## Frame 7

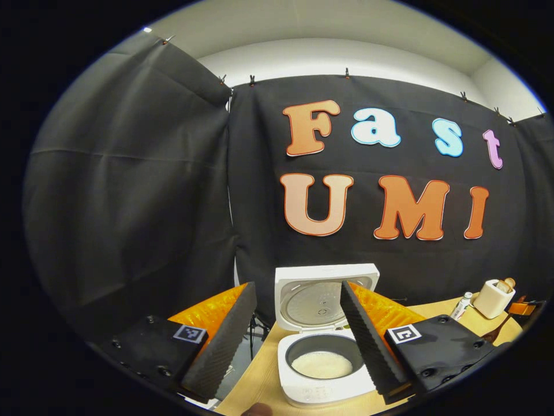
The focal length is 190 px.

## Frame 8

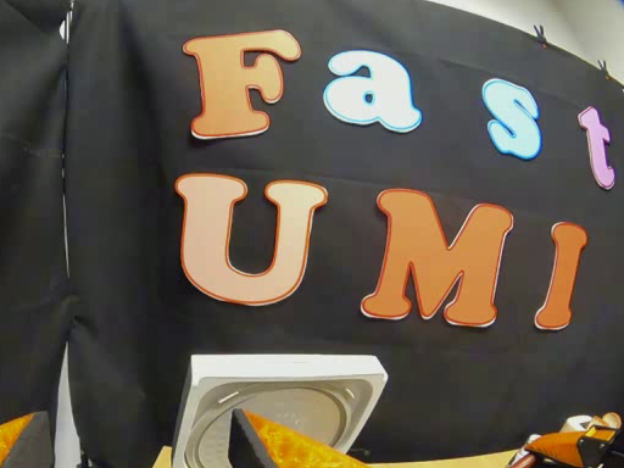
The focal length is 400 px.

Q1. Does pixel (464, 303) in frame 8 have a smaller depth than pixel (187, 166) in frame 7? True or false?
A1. False.

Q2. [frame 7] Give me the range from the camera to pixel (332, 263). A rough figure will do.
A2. 77 centimeters.

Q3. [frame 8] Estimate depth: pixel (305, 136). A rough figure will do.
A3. 82 centimeters.

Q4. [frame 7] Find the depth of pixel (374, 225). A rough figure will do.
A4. 69 centimeters.

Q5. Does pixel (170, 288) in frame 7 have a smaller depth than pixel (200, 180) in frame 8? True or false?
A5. True.

